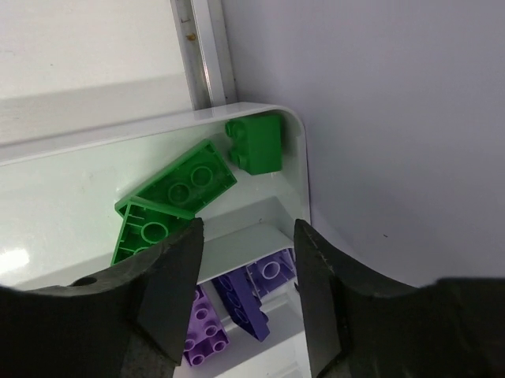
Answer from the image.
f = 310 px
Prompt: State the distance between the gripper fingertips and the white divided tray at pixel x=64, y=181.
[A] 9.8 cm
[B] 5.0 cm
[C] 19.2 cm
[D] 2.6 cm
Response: A

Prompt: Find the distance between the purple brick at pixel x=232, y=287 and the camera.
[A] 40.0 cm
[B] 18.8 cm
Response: B

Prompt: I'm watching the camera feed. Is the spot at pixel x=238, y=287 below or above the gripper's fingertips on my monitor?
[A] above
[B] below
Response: B

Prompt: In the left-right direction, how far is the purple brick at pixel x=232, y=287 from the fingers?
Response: 1.1 cm to the left.

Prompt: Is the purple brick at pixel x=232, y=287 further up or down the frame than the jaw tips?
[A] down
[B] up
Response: A

